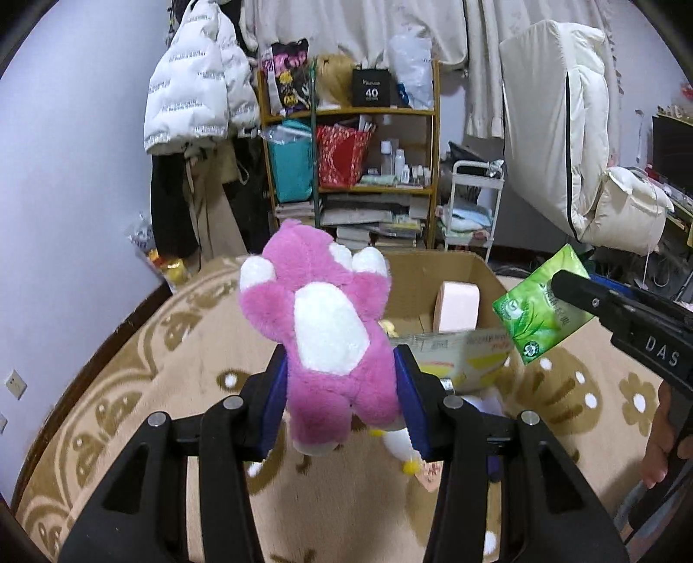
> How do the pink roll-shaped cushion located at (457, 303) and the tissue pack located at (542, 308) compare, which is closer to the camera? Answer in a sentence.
The tissue pack is closer.
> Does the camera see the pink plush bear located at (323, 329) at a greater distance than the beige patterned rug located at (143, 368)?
no
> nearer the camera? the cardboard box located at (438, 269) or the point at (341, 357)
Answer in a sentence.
The point at (341, 357) sits closer.
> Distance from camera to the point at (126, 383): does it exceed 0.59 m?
no
